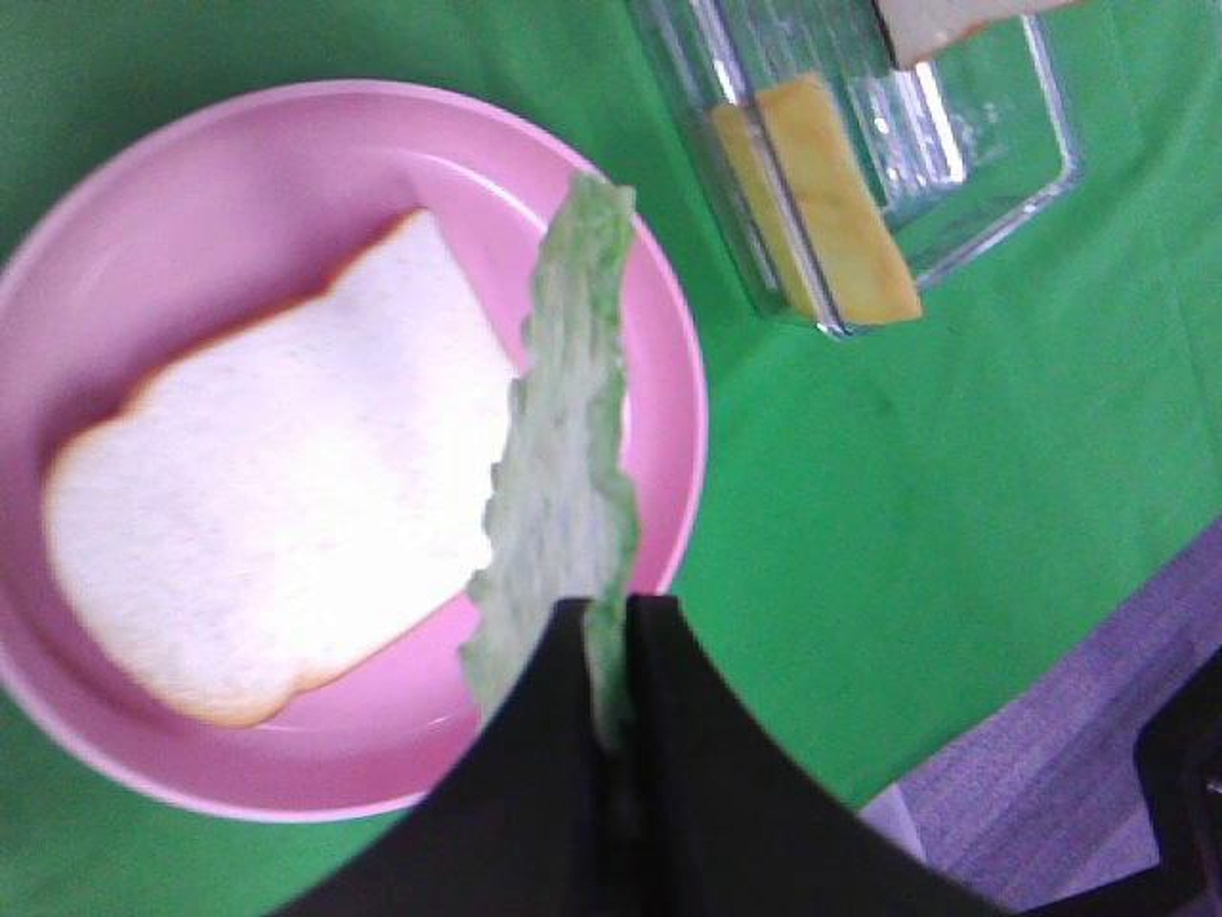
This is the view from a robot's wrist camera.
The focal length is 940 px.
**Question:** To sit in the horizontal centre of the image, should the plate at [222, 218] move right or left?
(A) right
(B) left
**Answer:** (A) right

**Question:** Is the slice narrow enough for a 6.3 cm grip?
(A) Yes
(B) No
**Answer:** (B) No

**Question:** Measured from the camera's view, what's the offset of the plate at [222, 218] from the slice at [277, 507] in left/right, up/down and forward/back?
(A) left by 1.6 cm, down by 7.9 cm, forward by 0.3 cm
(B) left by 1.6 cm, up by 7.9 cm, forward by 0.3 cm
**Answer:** (B) left by 1.6 cm, up by 7.9 cm, forward by 0.3 cm

